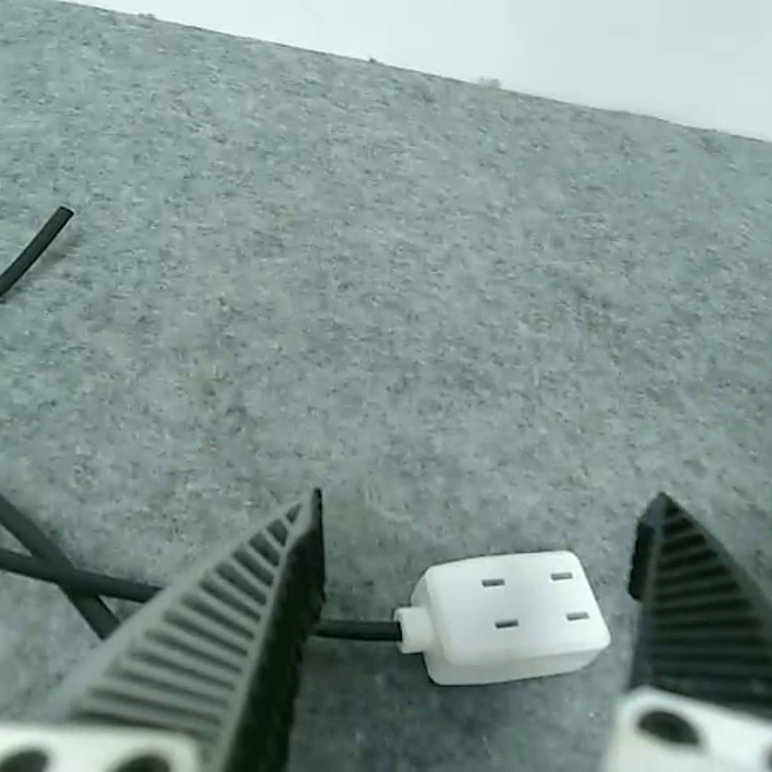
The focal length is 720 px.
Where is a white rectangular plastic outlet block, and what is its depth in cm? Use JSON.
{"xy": [507, 615], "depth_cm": 19.2}
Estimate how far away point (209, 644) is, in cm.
9.2
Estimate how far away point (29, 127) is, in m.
0.301
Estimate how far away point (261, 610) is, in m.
0.100
